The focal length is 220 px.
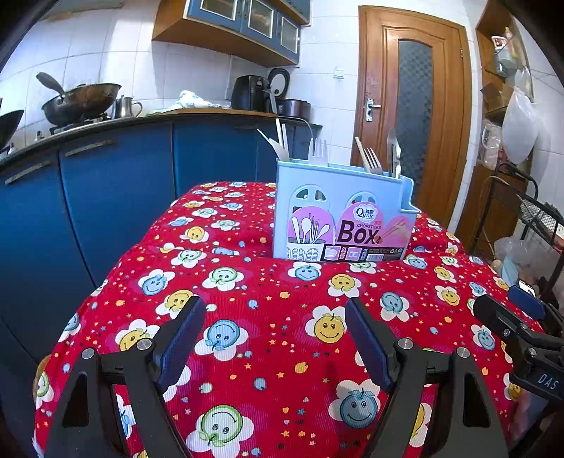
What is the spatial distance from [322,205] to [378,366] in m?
0.181

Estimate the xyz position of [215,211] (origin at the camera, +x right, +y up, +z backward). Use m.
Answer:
(-0.106, 0.052, -0.359)

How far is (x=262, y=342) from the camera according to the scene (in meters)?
0.152

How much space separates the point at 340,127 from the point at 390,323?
1.600m

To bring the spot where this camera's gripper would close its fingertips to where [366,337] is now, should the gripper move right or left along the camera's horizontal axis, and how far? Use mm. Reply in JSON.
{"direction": "right", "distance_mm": 38}

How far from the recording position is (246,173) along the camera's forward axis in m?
0.985

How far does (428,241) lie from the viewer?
0.320 m

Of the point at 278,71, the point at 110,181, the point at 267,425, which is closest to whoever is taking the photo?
the point at 267,425

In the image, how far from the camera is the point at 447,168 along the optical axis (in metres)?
1.108

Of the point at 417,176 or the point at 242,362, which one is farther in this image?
the point at 417,176

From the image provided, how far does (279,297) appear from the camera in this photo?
193mm

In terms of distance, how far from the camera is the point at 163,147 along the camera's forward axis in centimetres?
57.3

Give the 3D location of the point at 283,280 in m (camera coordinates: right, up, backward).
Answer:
(0.007, -0.039, -0.216)

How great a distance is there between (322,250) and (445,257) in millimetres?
213

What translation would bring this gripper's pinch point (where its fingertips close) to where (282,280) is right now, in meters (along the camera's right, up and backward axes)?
(0.005, -0.005, -0.084)

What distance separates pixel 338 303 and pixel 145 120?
2.157 feet

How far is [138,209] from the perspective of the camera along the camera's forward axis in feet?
1.883

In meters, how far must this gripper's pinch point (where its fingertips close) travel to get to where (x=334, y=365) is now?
0.069

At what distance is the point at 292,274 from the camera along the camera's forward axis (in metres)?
0.225

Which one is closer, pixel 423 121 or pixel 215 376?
pixel 215 376

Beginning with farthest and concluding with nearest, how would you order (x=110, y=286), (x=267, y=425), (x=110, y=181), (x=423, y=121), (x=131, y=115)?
(x=423, y=121), (x=131, y=115), (x=110, y=181), (x=110, y=286), (x=267, y=425)

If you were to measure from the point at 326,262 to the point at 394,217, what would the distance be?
3.95 inches

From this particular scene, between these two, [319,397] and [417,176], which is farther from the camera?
[417,176]

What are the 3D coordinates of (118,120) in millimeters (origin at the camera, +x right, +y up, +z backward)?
(-429, 328, -404)

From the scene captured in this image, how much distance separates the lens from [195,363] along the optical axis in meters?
0.130

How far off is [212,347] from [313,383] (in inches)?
3.05

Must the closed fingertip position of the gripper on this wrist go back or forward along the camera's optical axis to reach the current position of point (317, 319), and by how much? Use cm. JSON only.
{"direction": "forward", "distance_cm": 4.3}
